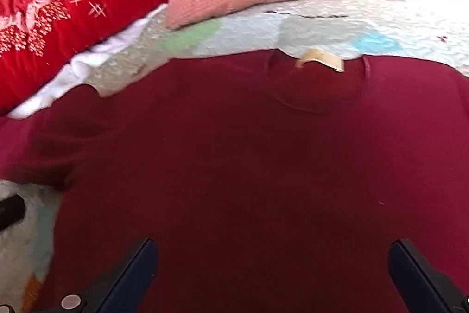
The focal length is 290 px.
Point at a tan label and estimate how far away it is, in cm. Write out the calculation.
Position in the image: (321, 58)
Edges: (299, 57), (344, 62)
Size in the image = √((344 − 299)² + (62 − 57)²) = 45 px
Actual size ≈ 4.7 cm
Depth = focal length × actual size / size in the image = 290 × 4.7 / 45 = 30.3 cm
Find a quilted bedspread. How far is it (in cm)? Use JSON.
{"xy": [429, 36], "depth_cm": 31.0}
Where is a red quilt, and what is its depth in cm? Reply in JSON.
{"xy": [49, 18], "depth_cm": 33.3}
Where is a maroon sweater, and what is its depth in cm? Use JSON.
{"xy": [290, 180], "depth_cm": 18.7}
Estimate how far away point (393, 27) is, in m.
0.33
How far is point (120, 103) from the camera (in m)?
0.28
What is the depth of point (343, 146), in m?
0.20
